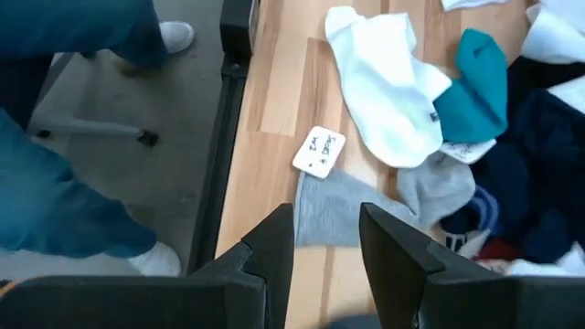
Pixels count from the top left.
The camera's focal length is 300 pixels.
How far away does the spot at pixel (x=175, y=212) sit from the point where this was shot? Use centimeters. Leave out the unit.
102.5

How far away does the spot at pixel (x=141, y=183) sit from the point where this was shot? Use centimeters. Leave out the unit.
102.8

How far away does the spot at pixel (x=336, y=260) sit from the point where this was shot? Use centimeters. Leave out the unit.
26.9

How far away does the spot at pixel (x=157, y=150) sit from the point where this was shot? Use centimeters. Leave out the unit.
105.7

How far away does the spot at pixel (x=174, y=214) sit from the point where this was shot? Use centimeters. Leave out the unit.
102.3

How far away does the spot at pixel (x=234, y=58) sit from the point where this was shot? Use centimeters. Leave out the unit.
28.3

